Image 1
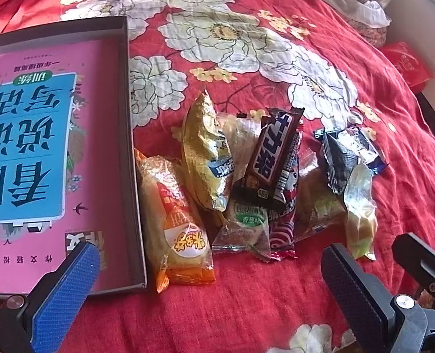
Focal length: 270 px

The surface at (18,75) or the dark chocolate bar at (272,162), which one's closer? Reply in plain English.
I'd say the dark chocolate bar at (272,162).
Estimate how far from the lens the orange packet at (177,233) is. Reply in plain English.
Somewhere near 165 millimeters.
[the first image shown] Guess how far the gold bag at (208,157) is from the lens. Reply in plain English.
That's 196 millimeters.
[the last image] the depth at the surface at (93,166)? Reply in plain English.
It's roughly 202 millimeters from the lens.
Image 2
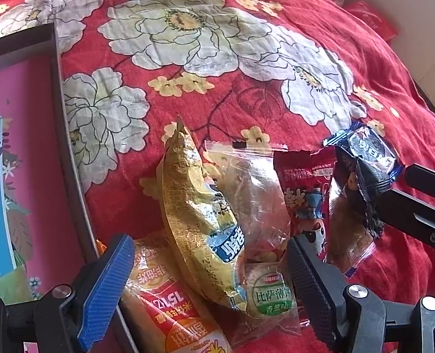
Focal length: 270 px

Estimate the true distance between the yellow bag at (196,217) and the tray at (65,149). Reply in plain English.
88 millimeters or so.
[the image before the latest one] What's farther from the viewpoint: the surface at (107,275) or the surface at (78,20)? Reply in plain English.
The surface at (78,20) is further away.
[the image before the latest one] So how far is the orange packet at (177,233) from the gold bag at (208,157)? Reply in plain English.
About 61 millimeters.
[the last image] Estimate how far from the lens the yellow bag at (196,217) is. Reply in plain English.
Roughly 132 millimeters.
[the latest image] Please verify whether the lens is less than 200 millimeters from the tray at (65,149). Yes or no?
Yes
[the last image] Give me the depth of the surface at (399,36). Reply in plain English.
The surface at (399,36) sits about 1113 millimeters away.
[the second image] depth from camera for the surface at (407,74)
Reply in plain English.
I'd estimate 329 millimeters.
